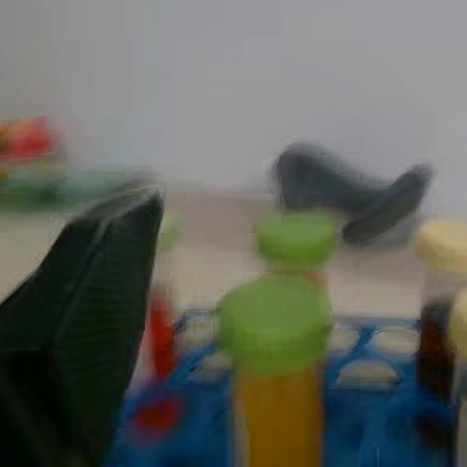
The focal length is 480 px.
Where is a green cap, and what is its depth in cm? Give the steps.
Pixel: (274, 317)
Edges: (218, 324), (329, 324)
Size in the image = 329 - 218 = 111 px
Physical size ≈ 3.3 cm
Depth = focal length · physical size / size in the image = 480 · 3.3 / 111 = 14.3 cm
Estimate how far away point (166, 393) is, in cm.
21.5
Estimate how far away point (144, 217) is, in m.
0.087
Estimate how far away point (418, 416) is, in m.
0.203
